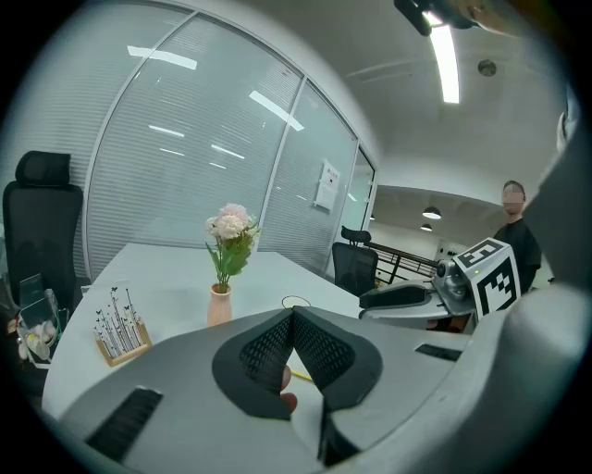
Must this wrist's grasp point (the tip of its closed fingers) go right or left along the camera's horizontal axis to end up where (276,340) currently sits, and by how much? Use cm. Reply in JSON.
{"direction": "left", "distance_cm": 2.1}

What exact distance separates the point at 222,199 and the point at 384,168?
9.355ft

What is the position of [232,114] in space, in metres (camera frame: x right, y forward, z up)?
(-0.403, 0.664, 0.774)

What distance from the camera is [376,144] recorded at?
2078mm

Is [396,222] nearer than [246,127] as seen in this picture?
No

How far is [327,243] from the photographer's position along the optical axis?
5.663 ft

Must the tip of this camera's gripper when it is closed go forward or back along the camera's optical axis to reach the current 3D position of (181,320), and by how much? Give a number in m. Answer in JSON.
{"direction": "forward", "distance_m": 0.148}

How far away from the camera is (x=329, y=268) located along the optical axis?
1934 mm

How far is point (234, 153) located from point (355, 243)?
1355 millimetres

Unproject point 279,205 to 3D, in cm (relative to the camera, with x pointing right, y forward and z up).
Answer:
(-13.5, 110.1, 25.7)

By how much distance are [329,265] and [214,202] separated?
1613 millimetres

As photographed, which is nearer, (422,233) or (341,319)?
(341,319)

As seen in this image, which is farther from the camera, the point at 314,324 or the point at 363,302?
the point at 363,302

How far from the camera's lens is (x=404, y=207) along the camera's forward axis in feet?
11.16

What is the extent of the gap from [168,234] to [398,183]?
3121 mm

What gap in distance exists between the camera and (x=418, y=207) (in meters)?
3.12

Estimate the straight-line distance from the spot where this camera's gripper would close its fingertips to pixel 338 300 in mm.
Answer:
559

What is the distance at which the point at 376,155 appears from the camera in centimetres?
213.3

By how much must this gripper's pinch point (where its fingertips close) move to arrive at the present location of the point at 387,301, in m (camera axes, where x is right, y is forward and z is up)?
(0.124, 0.062, -0.041)

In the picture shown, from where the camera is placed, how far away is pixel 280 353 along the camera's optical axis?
78 millimetres

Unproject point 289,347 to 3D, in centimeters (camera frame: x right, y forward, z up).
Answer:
(-0.6, 8.8, -8.3)

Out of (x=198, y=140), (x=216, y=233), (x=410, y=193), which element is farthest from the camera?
(x=410, y=193)

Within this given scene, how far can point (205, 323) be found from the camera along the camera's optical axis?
0.934 ft

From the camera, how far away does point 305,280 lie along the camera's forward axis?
74.0cm

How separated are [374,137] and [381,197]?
7.214 feet

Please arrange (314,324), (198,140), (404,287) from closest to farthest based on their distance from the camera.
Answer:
(314,324) → (404,287) → (198,140)

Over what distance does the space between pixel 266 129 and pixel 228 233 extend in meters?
0.98
